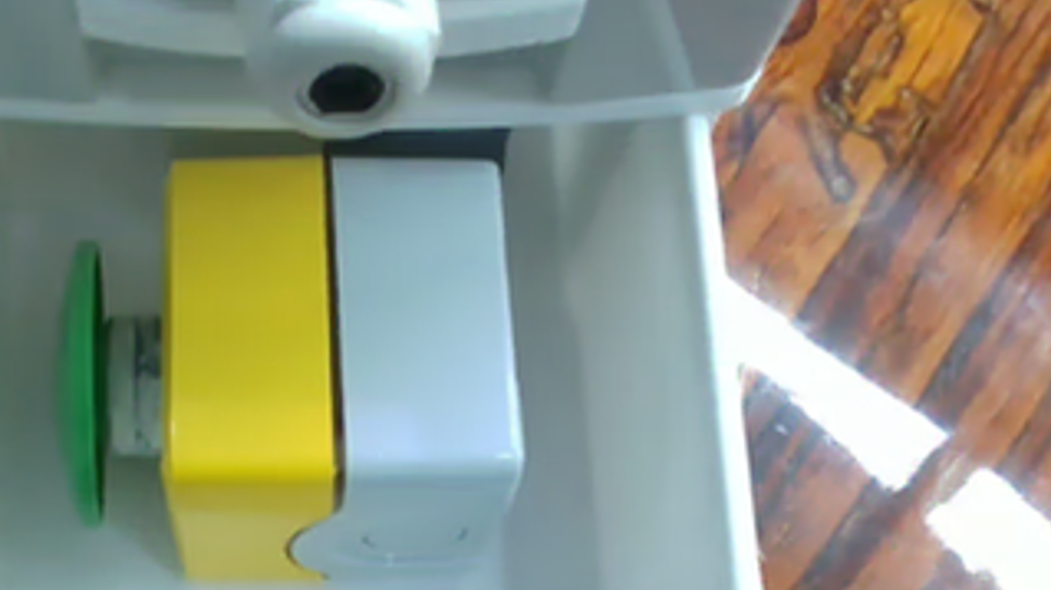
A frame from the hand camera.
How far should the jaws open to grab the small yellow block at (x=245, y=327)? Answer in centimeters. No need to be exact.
Around 3 centimeters.
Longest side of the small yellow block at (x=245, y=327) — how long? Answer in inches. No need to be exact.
Around 3 inches.
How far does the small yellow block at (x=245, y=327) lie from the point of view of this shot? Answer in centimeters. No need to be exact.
Around 27 centimeters.
